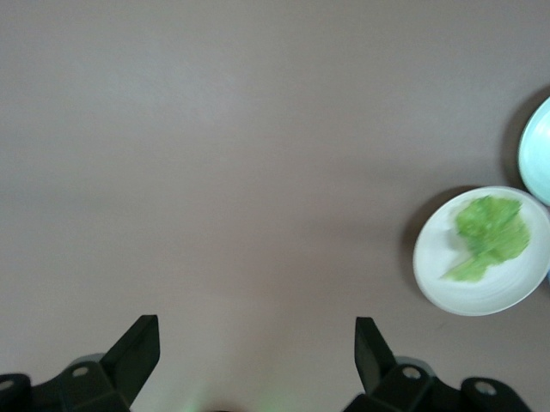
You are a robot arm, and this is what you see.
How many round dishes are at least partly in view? Two
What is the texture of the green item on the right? Crinkled and leafy
Looking at this photo, what's the depth of the lettuce at x=487, y=233? About 54.6 centimetres.
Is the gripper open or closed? The gripper is open, with its two black fingers well apart.
Is the spot at pixel x=382, y=17 nearer the camera than the beige plate at x=447, y=283, or is it the reverse? The spot at pixel x=382, y=17.
